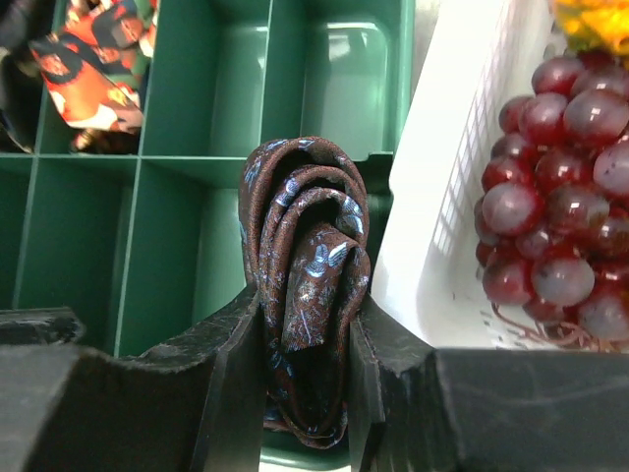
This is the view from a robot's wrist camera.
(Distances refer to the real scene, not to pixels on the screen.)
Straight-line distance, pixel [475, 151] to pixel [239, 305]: 4.2in.
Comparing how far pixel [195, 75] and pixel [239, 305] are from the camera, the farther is pixel [195, 75].
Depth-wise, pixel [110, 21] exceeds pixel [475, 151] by 1.8in.
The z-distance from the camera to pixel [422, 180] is 4.7in.
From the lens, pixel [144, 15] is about 8.0in away.
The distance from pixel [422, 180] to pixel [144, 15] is 7.1in.
